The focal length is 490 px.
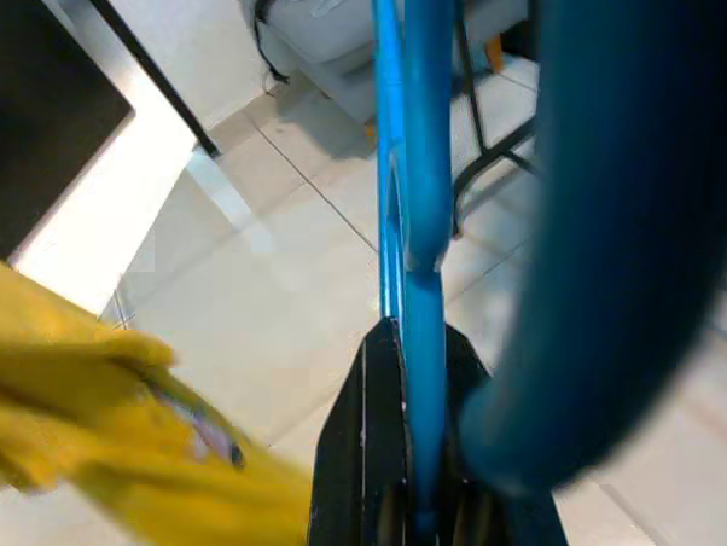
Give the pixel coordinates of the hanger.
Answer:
(406, 225)

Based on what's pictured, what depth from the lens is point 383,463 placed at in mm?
67

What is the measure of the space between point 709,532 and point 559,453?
0.698 metres

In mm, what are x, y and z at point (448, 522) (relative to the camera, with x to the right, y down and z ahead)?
(12, 35, 69)

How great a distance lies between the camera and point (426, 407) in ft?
0.230

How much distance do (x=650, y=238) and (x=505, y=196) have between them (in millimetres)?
930

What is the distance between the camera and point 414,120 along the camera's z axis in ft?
0.207

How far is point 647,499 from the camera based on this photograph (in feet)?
2.006

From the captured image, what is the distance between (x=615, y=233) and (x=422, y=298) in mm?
26

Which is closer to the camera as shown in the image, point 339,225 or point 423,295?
point 423,295

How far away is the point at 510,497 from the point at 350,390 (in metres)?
0.028

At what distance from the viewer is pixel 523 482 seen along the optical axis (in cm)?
6.4

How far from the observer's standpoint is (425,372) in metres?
0.070

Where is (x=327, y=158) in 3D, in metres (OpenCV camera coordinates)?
(-0.089, -0.273, 1.177)

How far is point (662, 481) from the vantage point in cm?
61.6

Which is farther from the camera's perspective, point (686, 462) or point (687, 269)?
point (686, 462)

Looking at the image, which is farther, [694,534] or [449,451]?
[694,534]

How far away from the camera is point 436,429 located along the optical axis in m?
0.070
